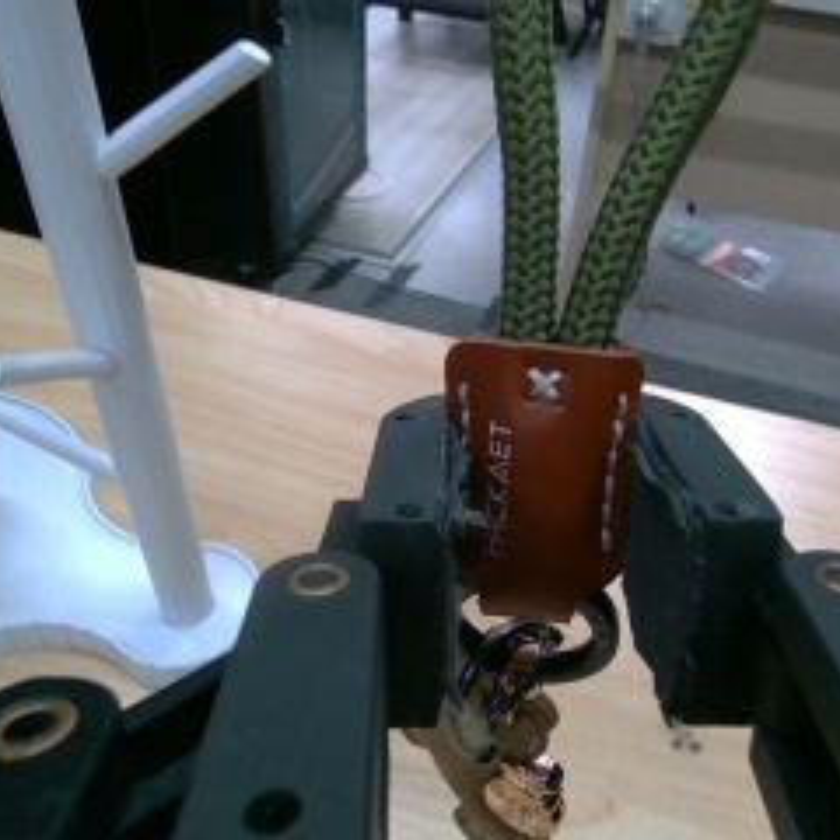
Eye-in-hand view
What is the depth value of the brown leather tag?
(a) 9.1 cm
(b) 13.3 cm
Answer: (a) 9.1 cm
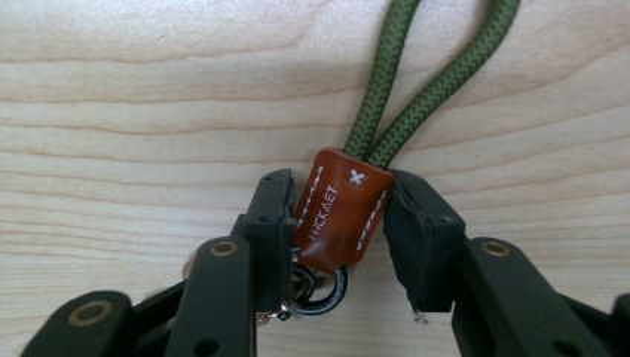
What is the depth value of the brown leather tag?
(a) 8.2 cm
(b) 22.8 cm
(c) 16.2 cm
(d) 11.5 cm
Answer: (a) 8.2 cm
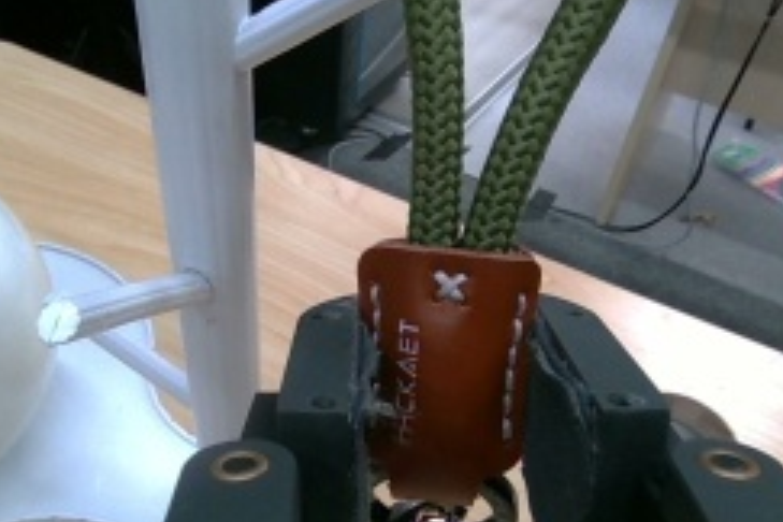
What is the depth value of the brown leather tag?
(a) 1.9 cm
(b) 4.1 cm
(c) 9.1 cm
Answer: (c) 9.1 cm
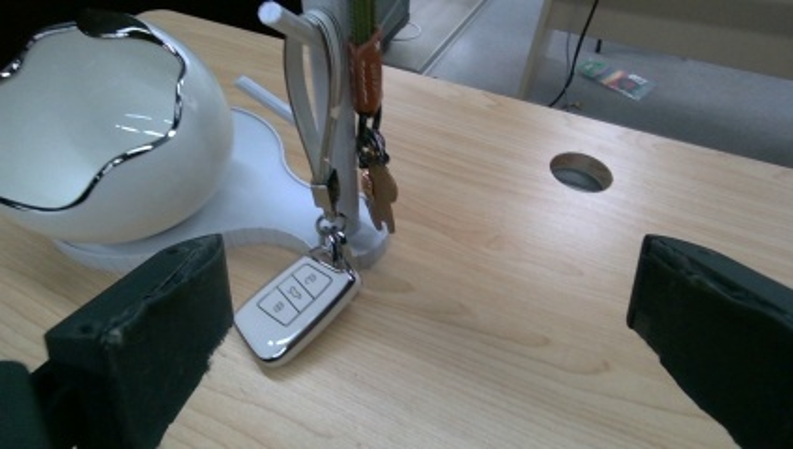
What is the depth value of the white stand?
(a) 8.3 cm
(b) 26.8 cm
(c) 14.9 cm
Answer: (b) 26.8 cm
